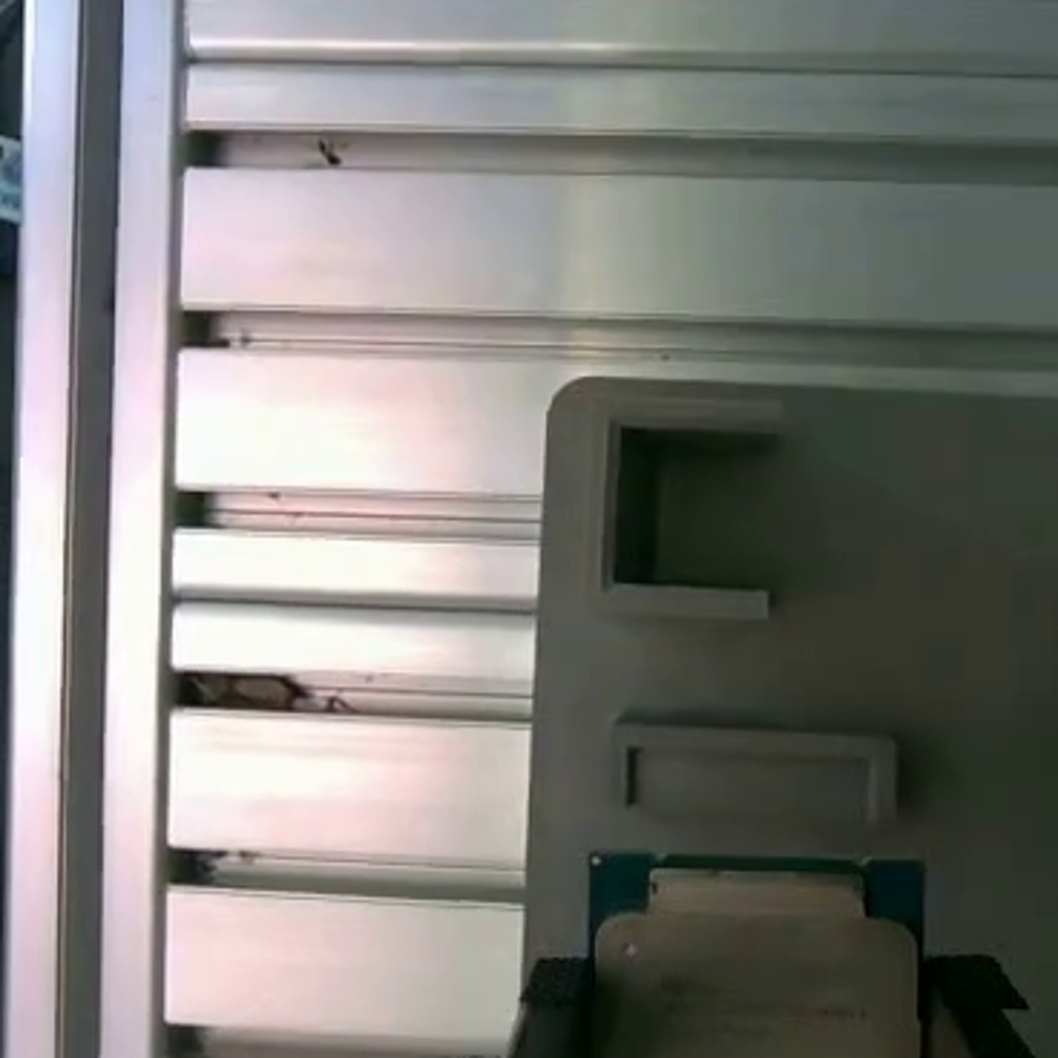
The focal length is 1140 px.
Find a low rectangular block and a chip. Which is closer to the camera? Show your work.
Low rectangular block: pixel (757, 771), depth ≈ 22.8 cm
Chip: pixel (757, 1056), depth ≈ 14.9 cm
Comparison: 14.9 < 22.8
Closer to the camera: chip
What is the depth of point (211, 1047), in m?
0.26
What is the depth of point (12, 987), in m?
0.25
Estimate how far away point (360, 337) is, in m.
0.25
